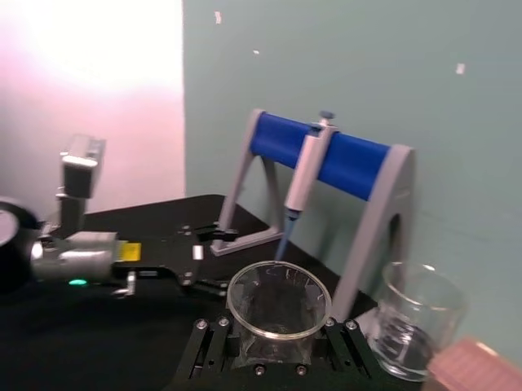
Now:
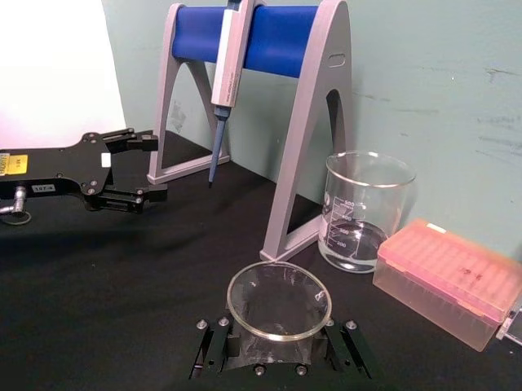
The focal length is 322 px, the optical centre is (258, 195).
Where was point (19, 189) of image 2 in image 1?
[132, 274]
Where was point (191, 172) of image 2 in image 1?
[250, 246]
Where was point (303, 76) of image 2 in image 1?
[372, 202]
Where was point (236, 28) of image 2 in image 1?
[316, 150]
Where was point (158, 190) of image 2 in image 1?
hidden
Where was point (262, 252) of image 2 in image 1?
hidden
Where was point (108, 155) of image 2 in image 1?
[199, 247]
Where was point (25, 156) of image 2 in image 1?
[138, 245]
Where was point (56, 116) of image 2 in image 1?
[130, 170]
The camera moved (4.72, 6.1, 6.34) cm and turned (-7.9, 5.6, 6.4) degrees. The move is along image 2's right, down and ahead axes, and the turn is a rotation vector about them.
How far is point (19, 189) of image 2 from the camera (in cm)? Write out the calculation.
In image 1: (132, 274)
Lens distortion: small
Without the rotation = (132, 274) rotated by (7.9, -5.6, -6.4) degrees = (106, 246)
Parallax in x = 106 - 19 = 87 px
Pixels from centre = 106 - 258 = -152 px
Depth = (focal length * move right - pixels from centre * move ahead) / parallax = (322 * 4.72 - (-152) * 6.34) / 87 = (1519.84 - (-963.68)) / 87 = 2483.52 / 87 = 28.5 cm
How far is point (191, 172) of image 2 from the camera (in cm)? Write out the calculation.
In image 1: (250, 246)
Lens distortion: small
Without the rotation = (250, 246) rotated by (7.9, -5.6, -6.4) degrees = (222, 204)
Parallax in y = 204 - 172 = 32 px
Pixels from centre = 204 - 195 = 9 px
Depth = (focal length * move down - pixels from centre * move ahead) / parallax = (322 * 6.1 - 9 * 6.34) / 32 = (1964.2 - 57.06) / 32 = 1907.14 / 32 = 59.6 cm
